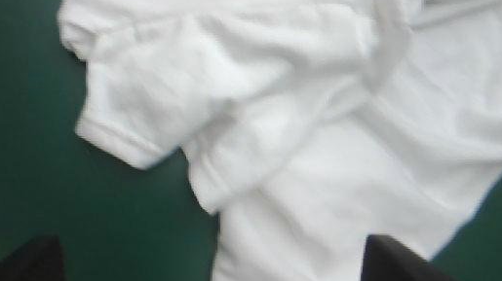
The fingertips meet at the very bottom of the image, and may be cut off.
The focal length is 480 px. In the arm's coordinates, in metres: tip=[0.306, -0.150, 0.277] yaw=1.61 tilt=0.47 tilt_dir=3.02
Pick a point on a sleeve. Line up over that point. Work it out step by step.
Sleeve: at (129, 126)
Going straight down, the gripper lands at: (191, 219)
Offset right in the image ≈ -0.038 m
Offset up in the image ≈ 0.060 m
Image right, in the arm's axes = (cos(yaw), sin(yaw)) = (cos(1.61), sin(1.61)) = (-0.039, 0.999)
Image up, in the arm's axes = (-sin(yaw), cos(yaw)) = (-0.999, -0.039)
Move = offset right × image right + offset up × image up = -0.038 × (-0.039, 0.999) + 0.060 × (-0.999, -0.039) = (-0.058, -0.040) m
Target = tip + move = (0.306, -0.150) + (-0.058, -0.040) = (0.248, -0.190) m
Distance to move = √((-0.058)² + (-0.040)²) = 0.070 m
Already lined up (within 0.02 m)? 0.070 ≥ 0.02, so no
